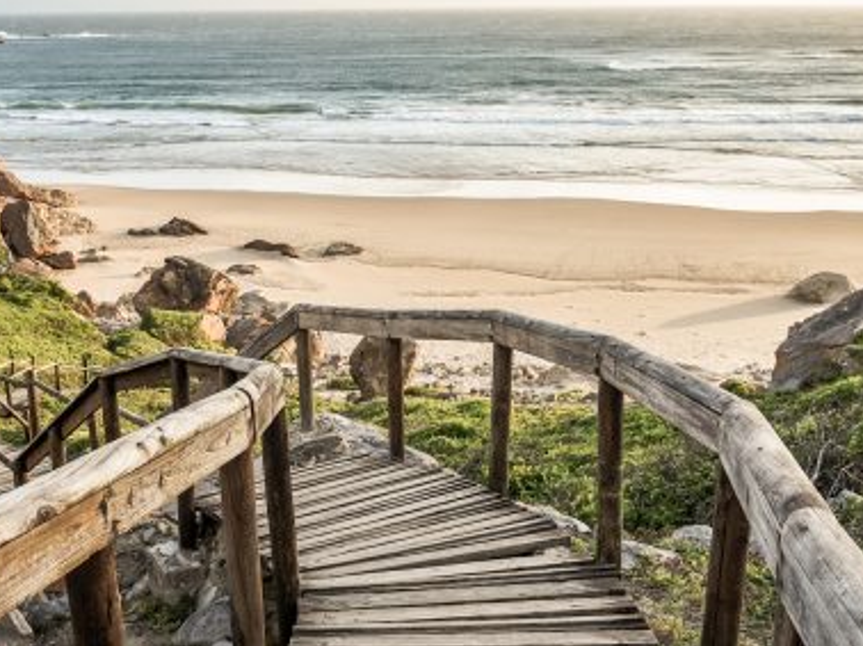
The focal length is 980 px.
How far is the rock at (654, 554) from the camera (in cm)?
587.1
